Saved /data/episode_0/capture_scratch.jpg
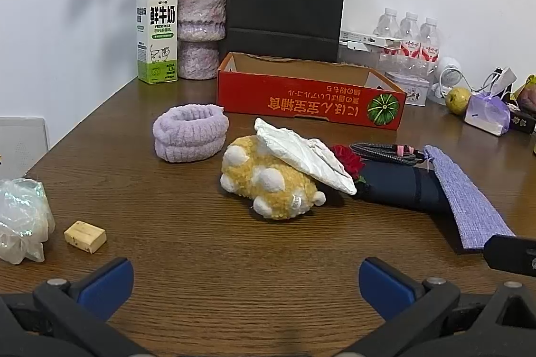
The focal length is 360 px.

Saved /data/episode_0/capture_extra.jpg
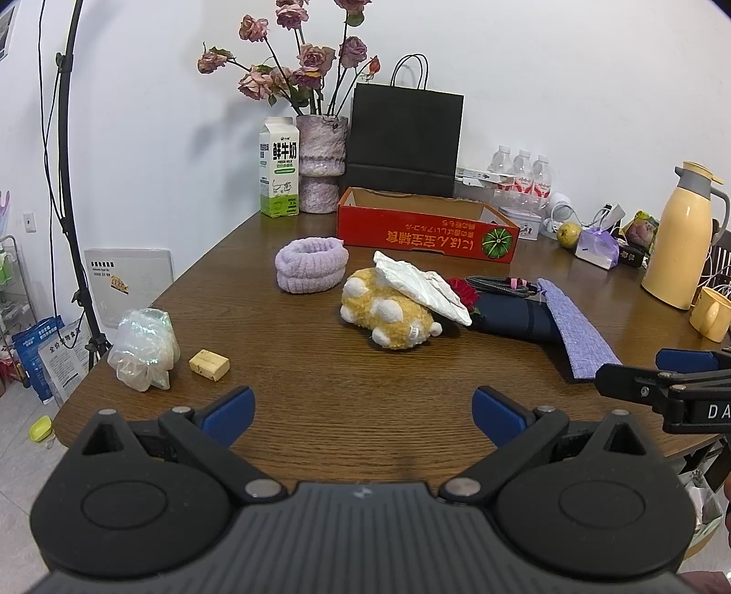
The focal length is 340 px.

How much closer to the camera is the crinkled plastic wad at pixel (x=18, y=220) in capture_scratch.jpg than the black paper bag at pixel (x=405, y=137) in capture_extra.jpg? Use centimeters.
49.2
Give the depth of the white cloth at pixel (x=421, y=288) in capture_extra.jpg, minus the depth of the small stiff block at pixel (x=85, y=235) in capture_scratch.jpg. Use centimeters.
5.0
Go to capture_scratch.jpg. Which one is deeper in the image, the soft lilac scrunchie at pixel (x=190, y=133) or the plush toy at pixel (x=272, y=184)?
soft lilac scrunchie
